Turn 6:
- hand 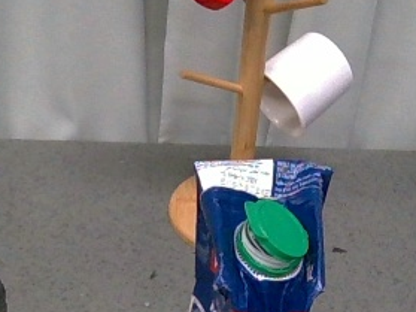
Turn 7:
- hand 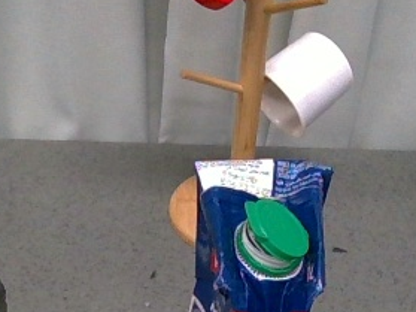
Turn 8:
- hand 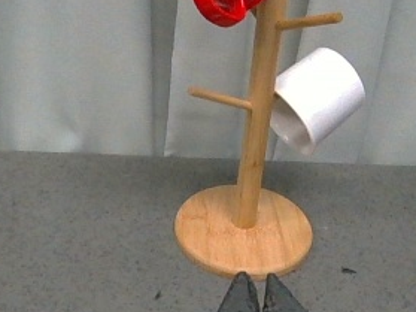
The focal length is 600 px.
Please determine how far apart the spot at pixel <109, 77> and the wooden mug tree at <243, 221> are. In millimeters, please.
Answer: 214
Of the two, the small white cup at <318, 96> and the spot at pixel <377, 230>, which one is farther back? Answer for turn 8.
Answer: spot at pixel <377, 230>
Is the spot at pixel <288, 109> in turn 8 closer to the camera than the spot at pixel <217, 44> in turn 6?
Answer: Yes
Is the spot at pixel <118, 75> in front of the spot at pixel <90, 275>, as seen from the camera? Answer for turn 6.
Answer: No
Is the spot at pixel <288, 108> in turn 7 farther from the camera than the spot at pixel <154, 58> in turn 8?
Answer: No
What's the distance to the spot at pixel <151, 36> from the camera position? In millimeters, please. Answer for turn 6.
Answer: 645
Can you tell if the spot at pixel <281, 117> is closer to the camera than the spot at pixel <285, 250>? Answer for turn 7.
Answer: No
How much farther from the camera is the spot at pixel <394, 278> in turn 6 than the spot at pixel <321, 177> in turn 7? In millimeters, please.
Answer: 246
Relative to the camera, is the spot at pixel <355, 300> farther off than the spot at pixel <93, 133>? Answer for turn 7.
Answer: No
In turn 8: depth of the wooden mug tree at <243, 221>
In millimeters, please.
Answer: 558
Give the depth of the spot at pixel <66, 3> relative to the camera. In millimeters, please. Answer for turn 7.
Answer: 610
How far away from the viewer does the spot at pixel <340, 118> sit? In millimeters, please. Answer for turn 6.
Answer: 704
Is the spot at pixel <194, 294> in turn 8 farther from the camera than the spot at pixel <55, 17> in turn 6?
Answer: No
